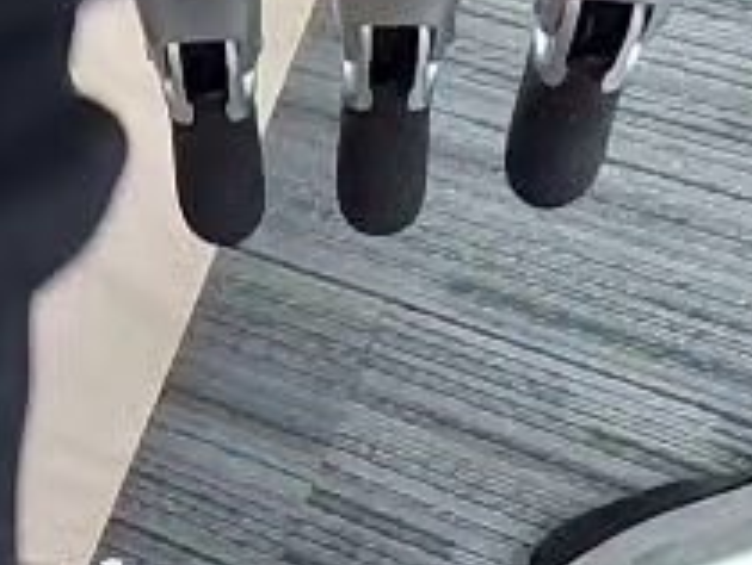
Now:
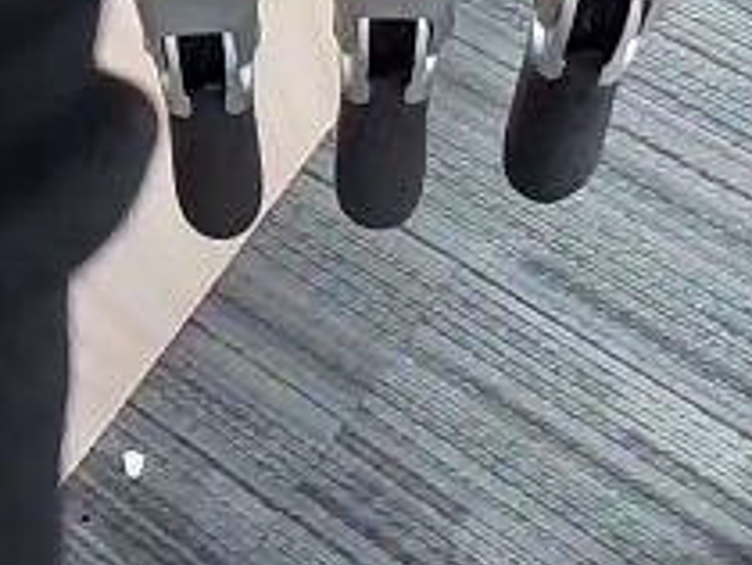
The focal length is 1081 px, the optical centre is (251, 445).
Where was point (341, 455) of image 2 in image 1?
[316, 516]
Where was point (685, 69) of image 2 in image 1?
hidden
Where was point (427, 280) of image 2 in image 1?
[358, 323]
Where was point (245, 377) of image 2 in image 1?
[205, 459]
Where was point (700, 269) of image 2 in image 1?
[623, 253]
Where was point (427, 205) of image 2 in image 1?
[343, 247]
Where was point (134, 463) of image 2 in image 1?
out of view
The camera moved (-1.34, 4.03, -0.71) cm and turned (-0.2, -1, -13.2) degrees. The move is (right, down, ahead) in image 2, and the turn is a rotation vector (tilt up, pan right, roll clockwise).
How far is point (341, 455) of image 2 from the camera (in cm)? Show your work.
Same point in image 1: (316, 516)
Lens distortion: small
Corrected for the turn = (316, 516) rotated by (0.2, 1, 13.2) degrees = (317, 527)
Disparity in y = 527 − 455 = 72 px
Pixels from centre = 527 − 445 = 82 px
Depth = (focal length × move down − pixels from centre × move ahead) ÷ disparity = (1081 × 4.03 − 82 × (-0.71)) ÷ 72 = (4356.43 − (-58.22)) ÷ 72 = 4414.65 ÷ 72 = 61.3 cm
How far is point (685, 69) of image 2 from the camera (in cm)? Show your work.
Same point in image 1: hidden, so can't triangulate
Estimated depth ≈ 62.8 cm
